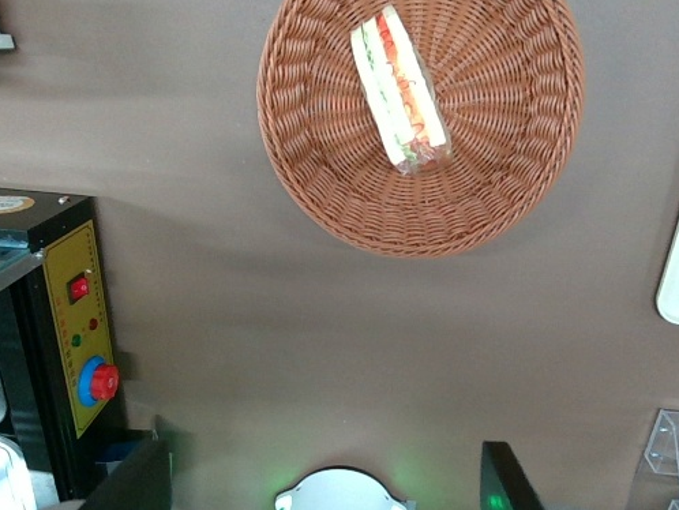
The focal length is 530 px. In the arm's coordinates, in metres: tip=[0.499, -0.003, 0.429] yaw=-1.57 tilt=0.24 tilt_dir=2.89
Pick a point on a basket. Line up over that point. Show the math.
Basket: at (488, 21)
Where the gripper would land: (379, 172)
Offset right in the picture ≈ 0.101 m
Offset up in the picture ≈ 0.141 m
Picture right, in the arm's axes = (cos(yaw), sin(yaw)) = (cos(-1.57), sin(-1.57)) = (0.001, -1.000)
Picture up, in the arm's axes = (-sin(yaw), cos(yaw)) = (1.000, 0.001)
Move = offset right * picture right + offset up * picture up = 0.101 * (0.001, -1.000) + 0.141 * (1.000, 0.001) = (0.141, -0.101) m
Target = tip + move = (0.499, -0.003) + (0.141, -0.101) = (0.640, -0.104) m
Length of the move = sqrt(0.141^2 + (-0.101)^2) = 0.173 m
Lined up already (within 0.02 m)? 0.173 >= 0.02, so no
